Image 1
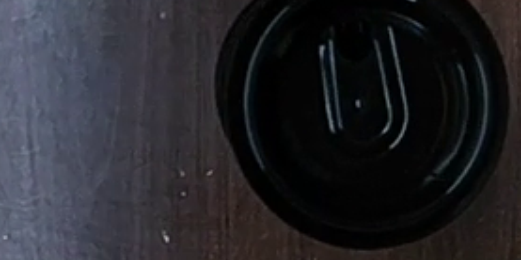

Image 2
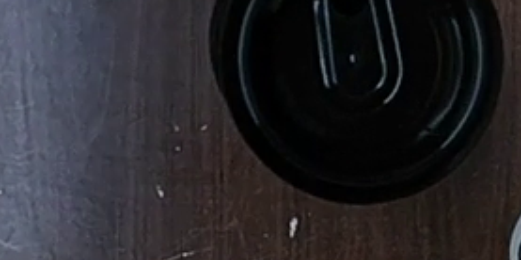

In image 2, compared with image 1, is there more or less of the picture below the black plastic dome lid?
More.
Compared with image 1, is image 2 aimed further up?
No.
